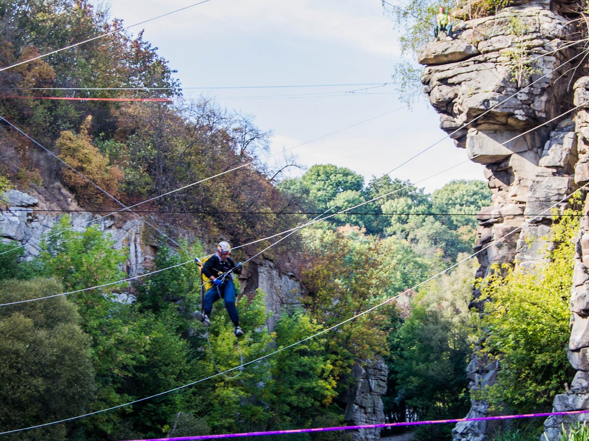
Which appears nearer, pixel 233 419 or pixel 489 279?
pixel 489 279

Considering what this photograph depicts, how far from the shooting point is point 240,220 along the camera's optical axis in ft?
158

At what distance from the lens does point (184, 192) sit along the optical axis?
45042 mm

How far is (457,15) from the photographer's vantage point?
98.9 ft

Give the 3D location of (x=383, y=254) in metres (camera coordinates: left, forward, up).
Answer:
(-5.32, 52.11, -2.03)

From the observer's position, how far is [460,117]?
1141 inches

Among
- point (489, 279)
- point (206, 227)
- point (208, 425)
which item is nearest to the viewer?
point (489, 279)

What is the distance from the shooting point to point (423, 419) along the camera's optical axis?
55315 millimetres

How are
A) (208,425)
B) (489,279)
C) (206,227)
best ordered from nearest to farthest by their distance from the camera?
1. (489,279)
2. (208,425)
3. (206,227)

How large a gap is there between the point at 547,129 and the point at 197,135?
2224 cm

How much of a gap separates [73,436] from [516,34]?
20.9m

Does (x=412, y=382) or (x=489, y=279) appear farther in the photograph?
(x=412, y=382)

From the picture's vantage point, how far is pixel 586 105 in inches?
974

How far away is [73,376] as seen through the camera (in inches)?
1147

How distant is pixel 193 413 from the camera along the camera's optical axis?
120 ft

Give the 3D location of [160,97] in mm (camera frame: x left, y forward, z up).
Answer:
(7235, 45636, 6656)

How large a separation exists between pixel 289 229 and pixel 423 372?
11.5m

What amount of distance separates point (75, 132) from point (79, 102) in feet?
5.15

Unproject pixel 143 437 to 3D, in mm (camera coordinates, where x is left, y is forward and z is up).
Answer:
(6239, 35252, -8984)

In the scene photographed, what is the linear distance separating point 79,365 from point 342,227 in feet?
160

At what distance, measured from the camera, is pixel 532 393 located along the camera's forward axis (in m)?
25.3

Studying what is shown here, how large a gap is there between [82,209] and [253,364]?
11.0 metres
